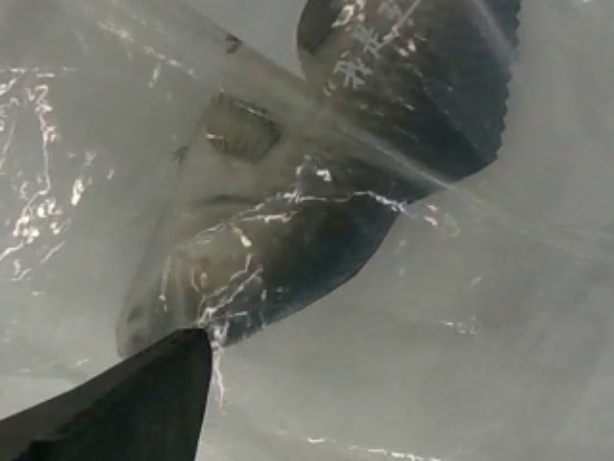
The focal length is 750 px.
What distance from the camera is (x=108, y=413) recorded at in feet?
0.349

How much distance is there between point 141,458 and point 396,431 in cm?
14.7

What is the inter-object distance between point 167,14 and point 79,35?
0.97 inches

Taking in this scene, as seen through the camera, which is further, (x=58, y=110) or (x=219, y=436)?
(x=219, y=436)

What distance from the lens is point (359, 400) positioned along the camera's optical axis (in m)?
0.247

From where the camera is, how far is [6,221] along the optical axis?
22.9 centimetres

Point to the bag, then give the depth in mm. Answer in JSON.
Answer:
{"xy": [607, 219], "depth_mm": 240}

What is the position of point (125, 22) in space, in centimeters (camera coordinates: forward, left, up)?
(22.0, 5.0, 5.8)

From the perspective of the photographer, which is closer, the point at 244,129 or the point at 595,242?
the point at 244,129

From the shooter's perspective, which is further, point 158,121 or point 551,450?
point 551,450

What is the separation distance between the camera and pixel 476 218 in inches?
9.35

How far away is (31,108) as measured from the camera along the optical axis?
224 millimetres

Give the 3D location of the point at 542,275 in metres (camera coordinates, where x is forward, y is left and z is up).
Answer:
(0.243, -0.078, -0.015)

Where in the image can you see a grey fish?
(377, 85)

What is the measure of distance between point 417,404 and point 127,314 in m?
0.097

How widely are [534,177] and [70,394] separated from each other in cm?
16.8

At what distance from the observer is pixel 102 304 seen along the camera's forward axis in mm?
235

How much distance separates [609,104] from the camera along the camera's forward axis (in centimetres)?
23.3

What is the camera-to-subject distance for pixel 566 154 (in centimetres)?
23.5
